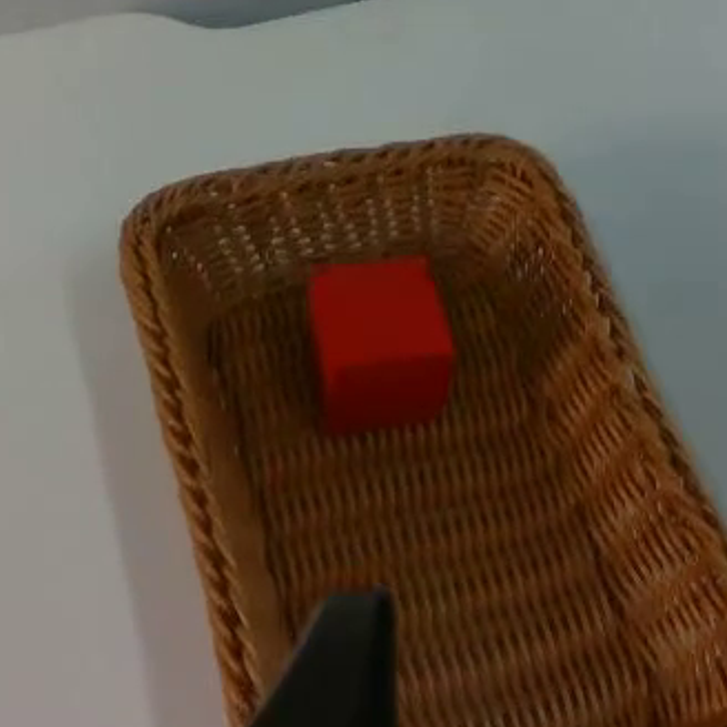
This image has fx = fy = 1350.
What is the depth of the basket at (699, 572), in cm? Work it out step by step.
True size ≈ 18.5 cm
Edge pixels: (195, 555), (678, 438)
Size in pixels = √((678 - 195)² + (555 - 438)²) = 497 px
Distance = focal length · true size / size in pixels = 1350 · 18.5 / 497 = 50.3 cm
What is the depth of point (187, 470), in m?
0.48
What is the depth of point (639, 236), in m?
0.65
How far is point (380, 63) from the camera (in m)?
0.71
